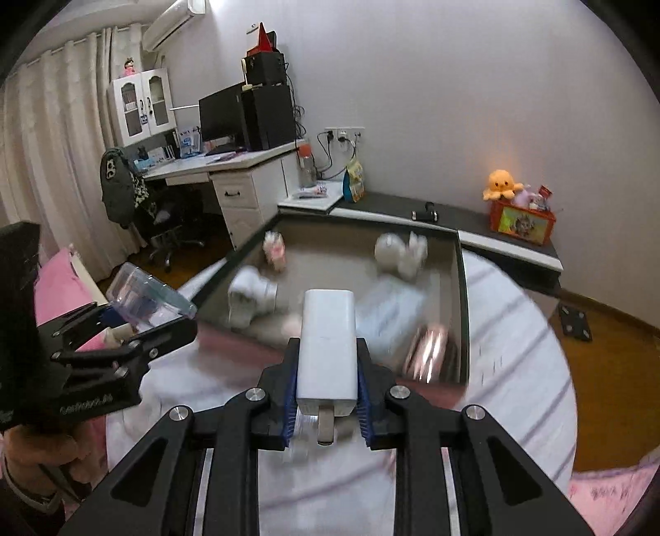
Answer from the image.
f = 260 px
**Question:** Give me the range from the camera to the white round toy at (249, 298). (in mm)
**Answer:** Its depth is about 272 mm.

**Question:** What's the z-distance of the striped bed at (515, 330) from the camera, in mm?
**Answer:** About 235 mm from the camera.

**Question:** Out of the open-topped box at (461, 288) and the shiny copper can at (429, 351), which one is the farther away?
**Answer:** The open-topped box, it's more distant.

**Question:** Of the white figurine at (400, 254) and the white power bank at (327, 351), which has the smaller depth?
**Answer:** The white power bank is closer.

